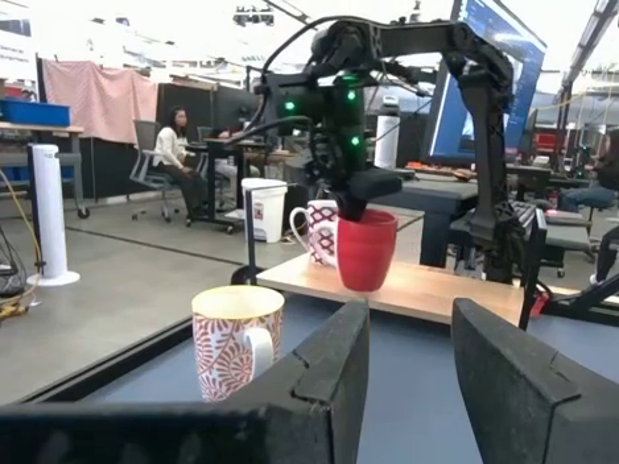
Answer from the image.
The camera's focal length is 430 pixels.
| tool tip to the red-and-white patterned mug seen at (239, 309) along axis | 24.4 centimeters |
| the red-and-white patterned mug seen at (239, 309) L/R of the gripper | left |
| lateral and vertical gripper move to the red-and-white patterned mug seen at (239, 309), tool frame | left 13.2 centimeters / down 13.3 centimeters |
